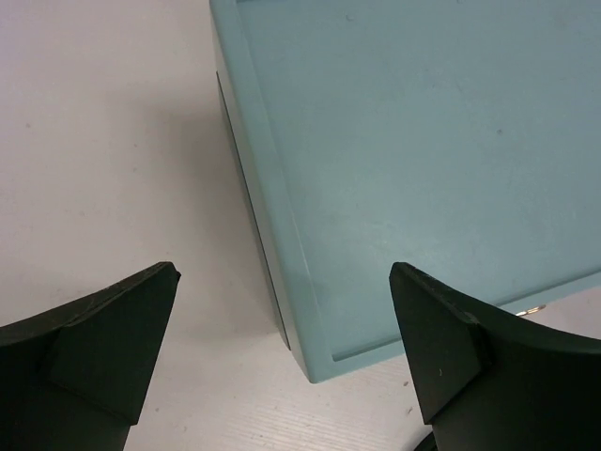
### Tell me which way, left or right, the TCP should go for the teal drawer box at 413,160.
With the gripper as reference, the teal drawer box at 413,160 sits to the right.

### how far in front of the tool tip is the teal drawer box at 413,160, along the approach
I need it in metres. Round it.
The along-axis distance from the fingertips to the teal drawer box at 413,160 works out to 0.09 m.

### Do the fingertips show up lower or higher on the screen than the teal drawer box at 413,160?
In the image, the fingertips appear lower than the teal drawer box at 413,160.

